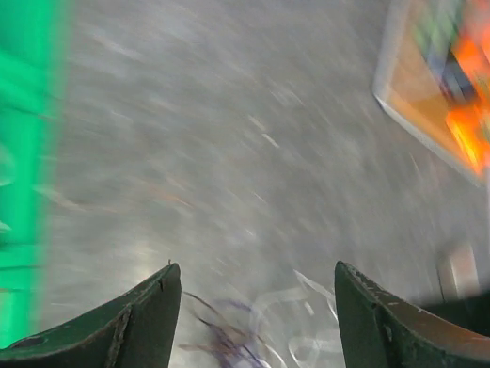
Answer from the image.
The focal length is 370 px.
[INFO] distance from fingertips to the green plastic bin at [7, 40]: 237 mm
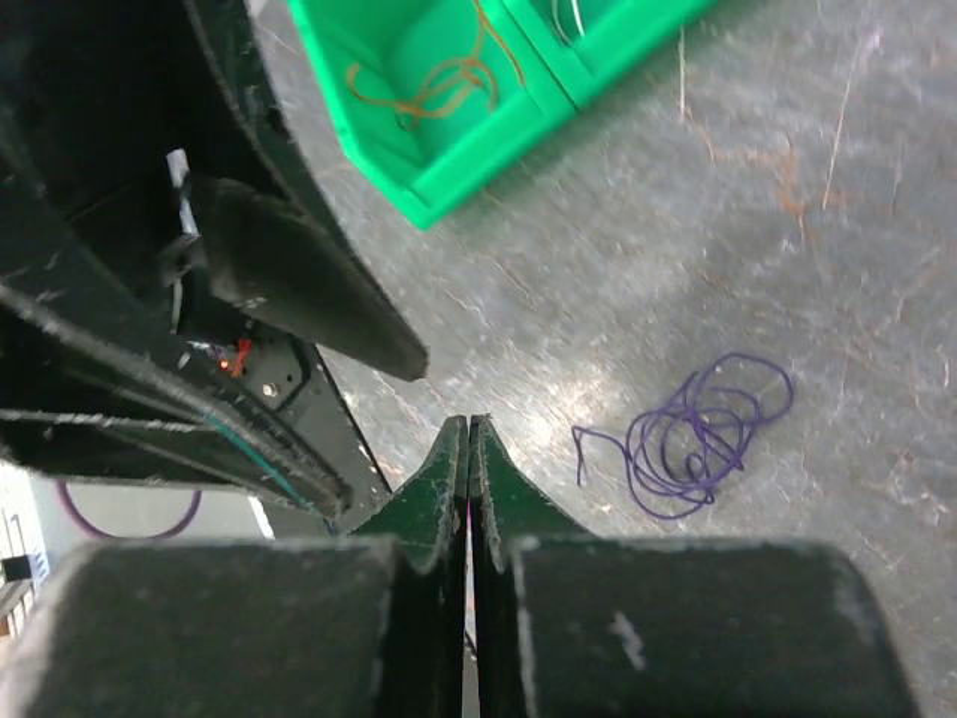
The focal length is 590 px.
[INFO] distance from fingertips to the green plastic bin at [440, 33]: 364 mm
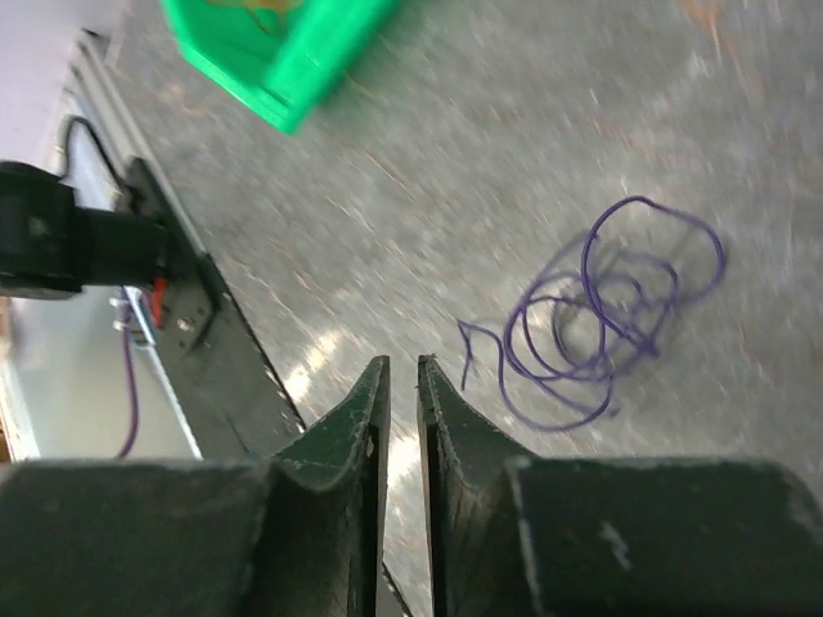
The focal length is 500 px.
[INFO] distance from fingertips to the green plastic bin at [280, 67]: 204 mm
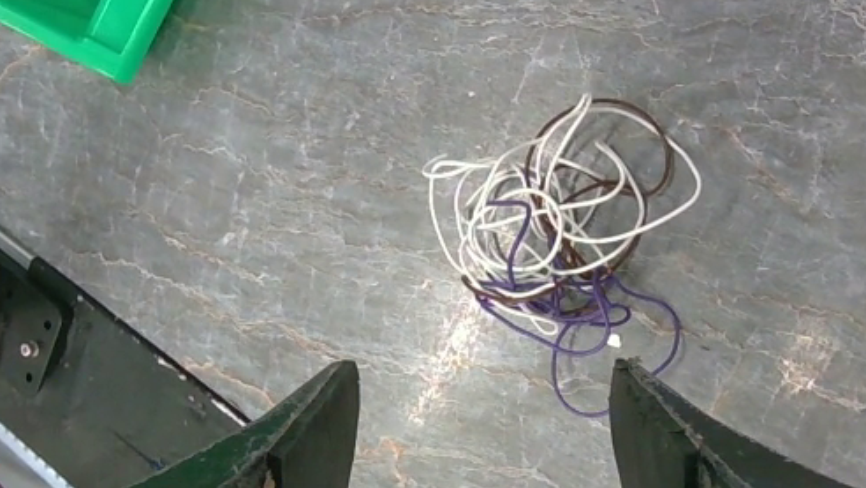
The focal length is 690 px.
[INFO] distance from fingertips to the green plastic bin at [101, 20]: 331 mm
